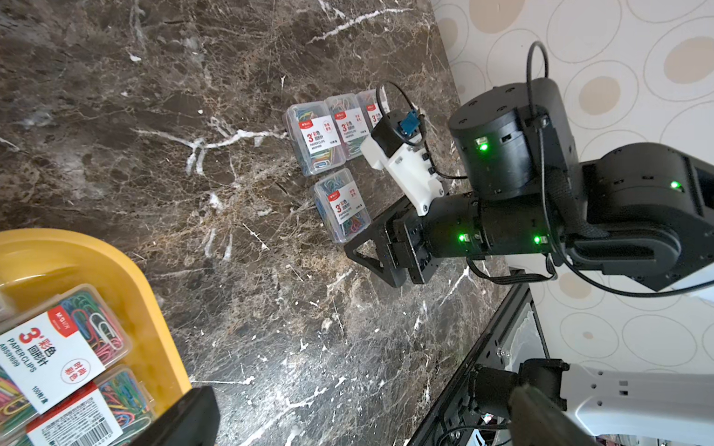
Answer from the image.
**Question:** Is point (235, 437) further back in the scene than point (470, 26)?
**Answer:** No.

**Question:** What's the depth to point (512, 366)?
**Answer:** That's 594 mm.

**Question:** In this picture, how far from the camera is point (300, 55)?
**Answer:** Roughly 372 mm.

